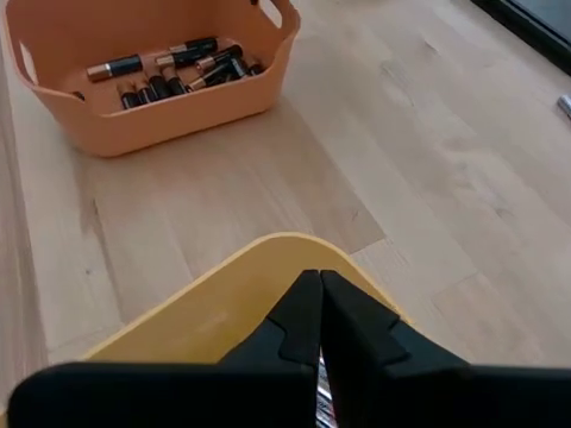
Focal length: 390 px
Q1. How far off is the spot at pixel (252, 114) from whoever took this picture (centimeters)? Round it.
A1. about 35 centimeters

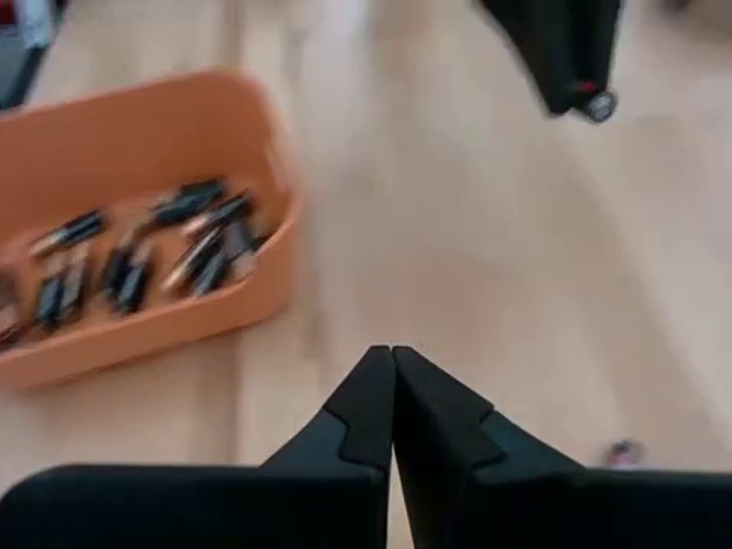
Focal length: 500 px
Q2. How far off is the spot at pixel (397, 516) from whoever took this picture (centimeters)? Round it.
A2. about 22 centimeters

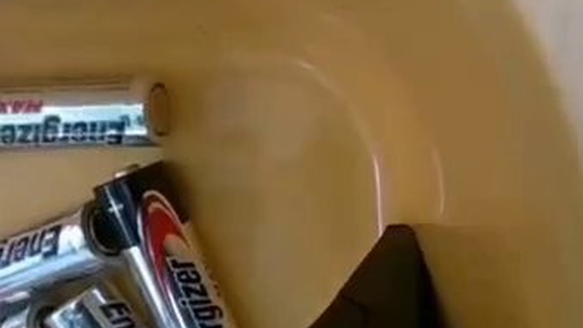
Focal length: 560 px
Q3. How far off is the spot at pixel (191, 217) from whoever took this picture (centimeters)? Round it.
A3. about 12 centimeters

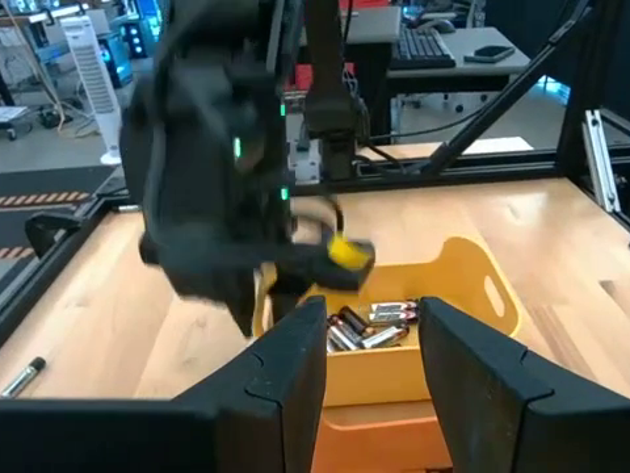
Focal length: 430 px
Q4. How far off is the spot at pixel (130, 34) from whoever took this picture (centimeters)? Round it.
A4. about 480 centimeters

